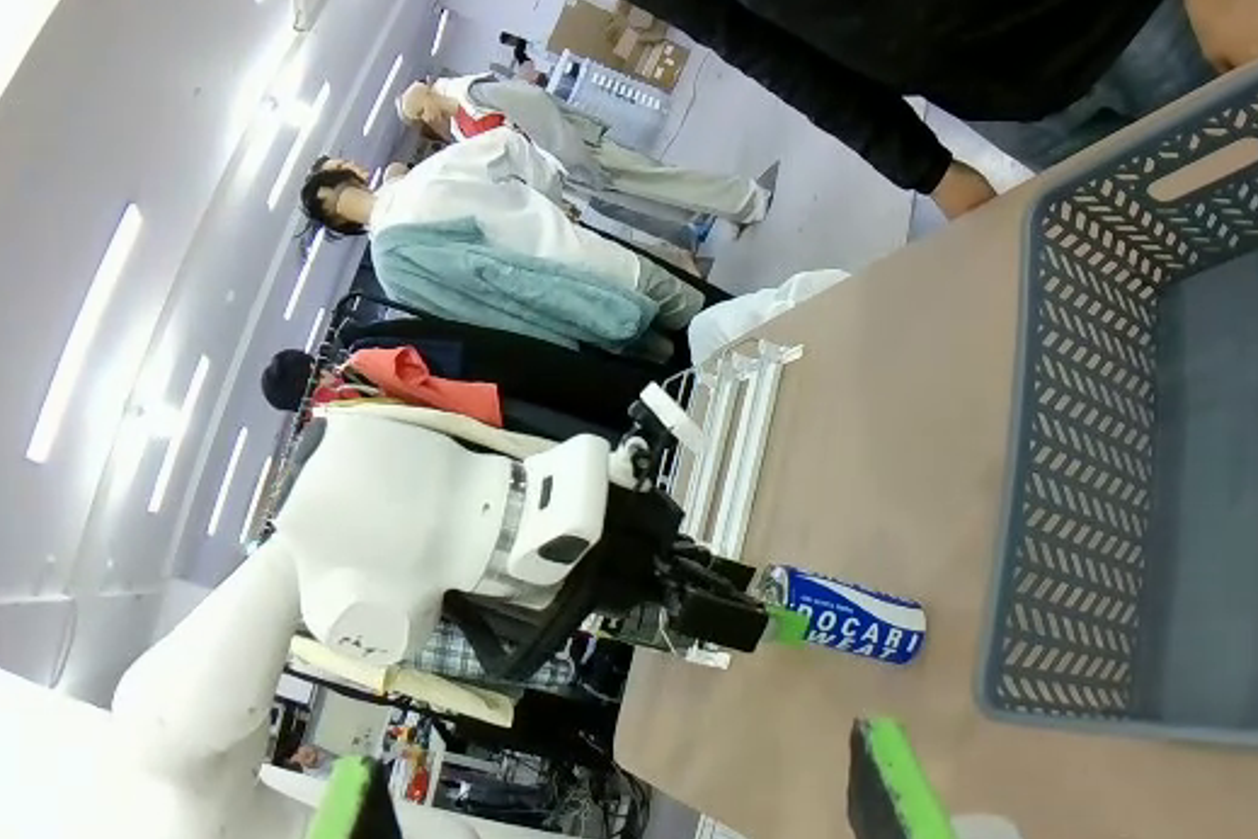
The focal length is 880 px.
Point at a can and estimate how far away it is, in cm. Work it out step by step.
Pixel: (851, 619)
Edges: (831, 649), (849, 583)
Apparent size = √((849 - 831)² + (649 - 583)²) = 68 px
Physical size ≈ 4.8 cm
Distance from the camera = focal length × physical size / apparent size = 880 × 4.8 / 68 = 62.1 cm
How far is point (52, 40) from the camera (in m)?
2.270
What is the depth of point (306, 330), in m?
5.584
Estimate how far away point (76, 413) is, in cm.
320.8
